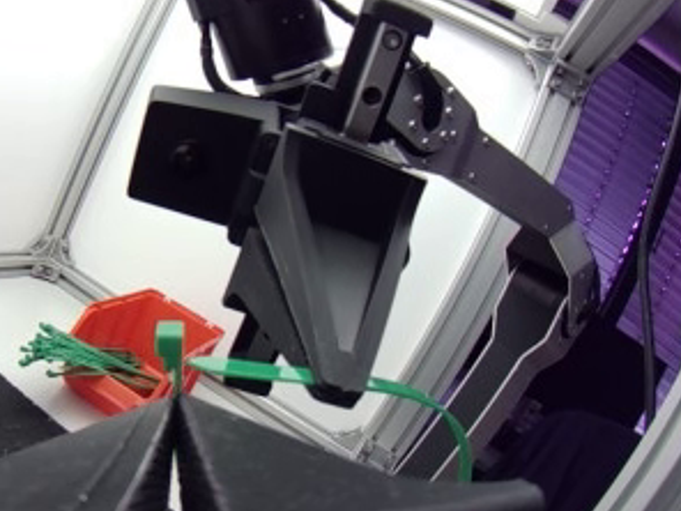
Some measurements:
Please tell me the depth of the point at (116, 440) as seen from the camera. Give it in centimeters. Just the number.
6.7
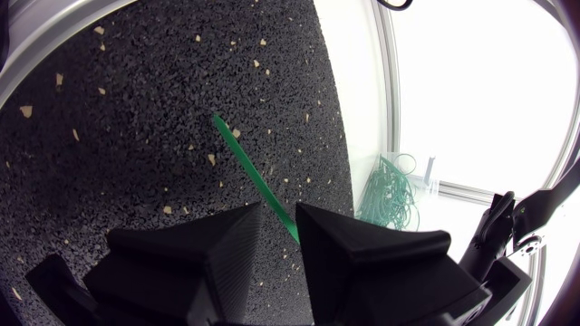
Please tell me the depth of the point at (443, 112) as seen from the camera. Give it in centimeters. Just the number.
47.2
